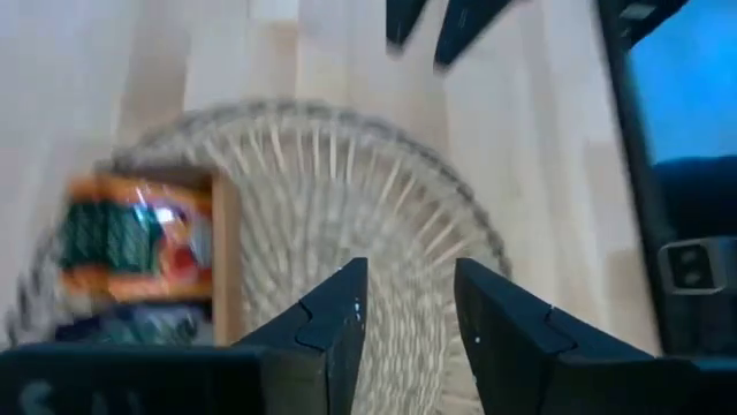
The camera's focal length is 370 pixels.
> The point at 261,176 — depth?
30.4 cm.
> Determine whether the point at 703,271 is positioned at a distance of less than 20 cm from the camera. Write 1 for yes and 0 for no.
0
> Give me the range from the camera to the point at 156,256.
22.3 cm.
> In this picture, how far from the camera is the point at 565,289?
33.1 cm.
> Could you check if the point at 213,118 is closer to the camera than 74 cm? Write 1 for yes and 0 for no.
1
> The point at 549,150 closer than 52 cm to the lens? Write 1 for yes and 0 for no.
1
> What's the straight distance from the point at 261,176 over to the point at 703,271?
37.0 cm.
> Give me the depth of the point at 684,249.
31.7 cm.
